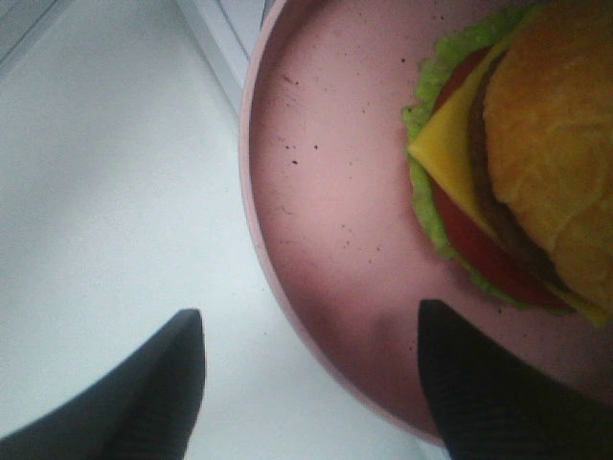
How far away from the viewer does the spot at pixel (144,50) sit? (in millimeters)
223
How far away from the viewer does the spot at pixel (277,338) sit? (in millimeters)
224
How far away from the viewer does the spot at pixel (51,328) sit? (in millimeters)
202
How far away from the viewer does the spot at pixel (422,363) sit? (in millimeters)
118
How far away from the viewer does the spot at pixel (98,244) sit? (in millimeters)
210
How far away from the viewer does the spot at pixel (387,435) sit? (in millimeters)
232
